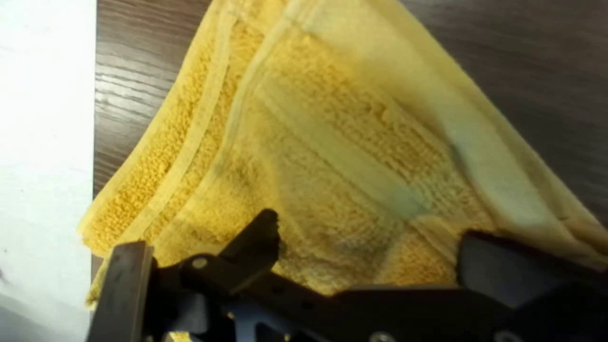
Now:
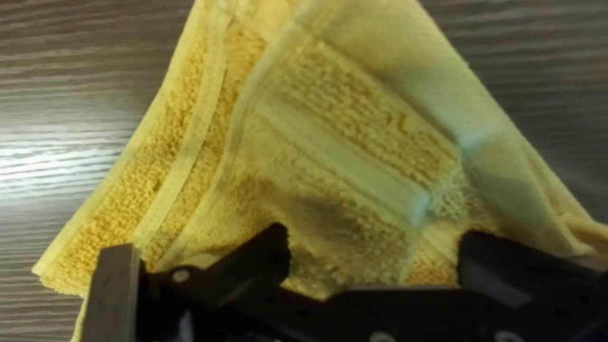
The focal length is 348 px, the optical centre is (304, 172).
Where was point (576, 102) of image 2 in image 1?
out of view
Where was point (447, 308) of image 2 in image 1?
on the gripper
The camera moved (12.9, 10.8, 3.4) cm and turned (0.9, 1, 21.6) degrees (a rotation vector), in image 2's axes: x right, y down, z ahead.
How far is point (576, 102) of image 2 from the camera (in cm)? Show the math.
In image 1: out of view, so can't triangulate
Estimated depth: about 11.1 cm
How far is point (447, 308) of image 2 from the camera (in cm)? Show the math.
In image 1: it moves with the camera, so can't triangulate
Estimated depth: about 8.2 cm
